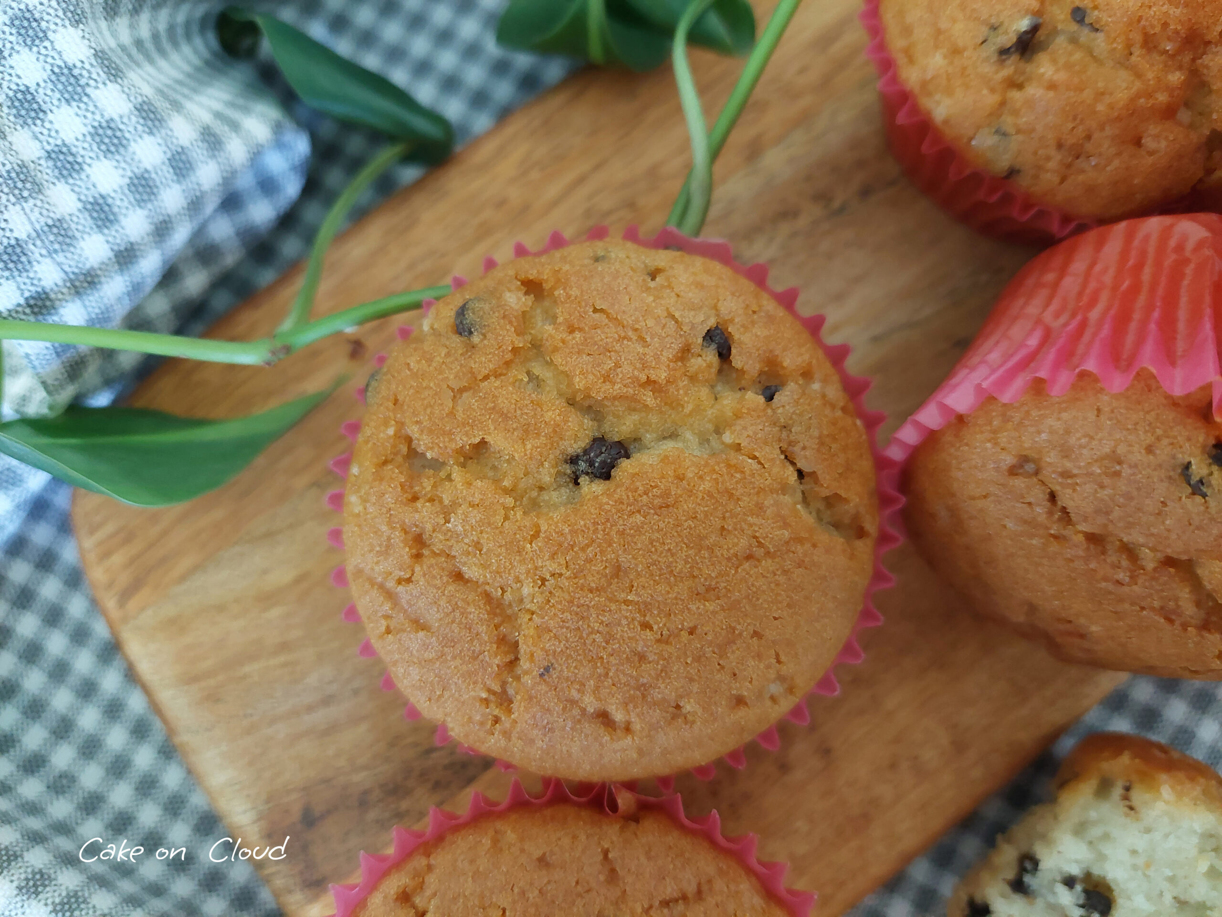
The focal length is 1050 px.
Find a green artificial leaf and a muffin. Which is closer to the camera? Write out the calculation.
Green artificial leaf: pixel (339, 84), depth ≈ 14.7 cm
Muffin: pixel (607, 511), depth ≈ 11.9 cm
Depths: 11.9 < 14.7
Closer: muffin
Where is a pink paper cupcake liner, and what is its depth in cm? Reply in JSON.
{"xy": [849, 388], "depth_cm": 14.2}
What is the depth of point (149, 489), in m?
0.132
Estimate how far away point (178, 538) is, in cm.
14.8
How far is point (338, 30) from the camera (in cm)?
16.2
